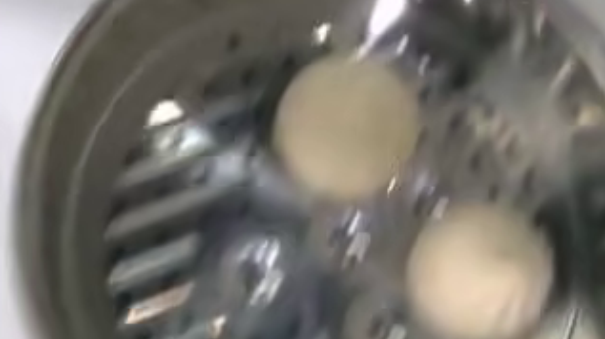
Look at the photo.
Q: What gripper opening do I need for the smooth cream-white dough bun at (x=348, y=103)?
A: 4 cm
B: 7 cm
A: B
Q: What distance is the smooth cream-white dough bun at (x=348, y=103) from the camera at?
A: 31 cm
B: 68 cm
C: 14 cm
A: A
